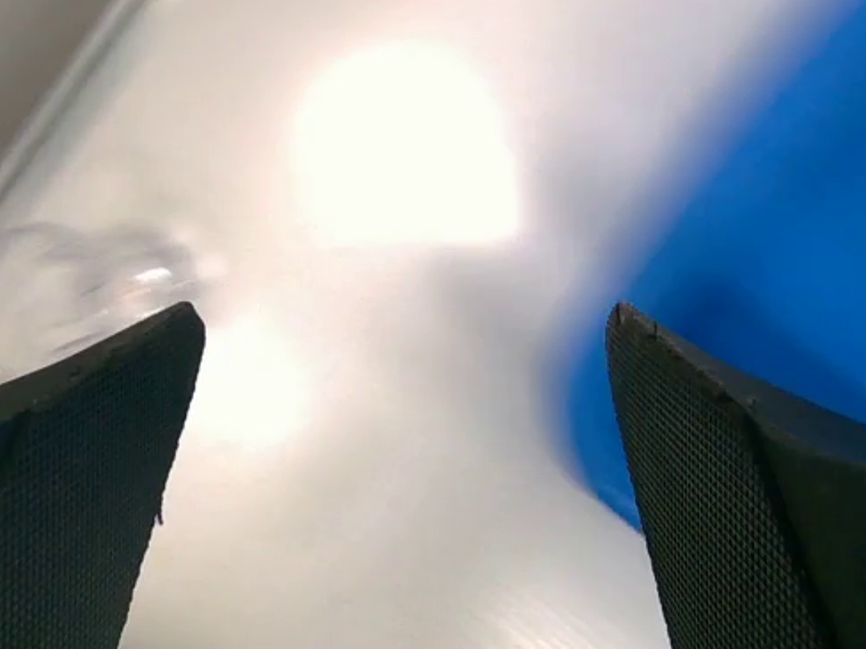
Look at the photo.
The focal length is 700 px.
- the blue bin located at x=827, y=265 side relative to gripper (left/right): right
- end effector approach offset of the blue bin: 13.7 centimeters
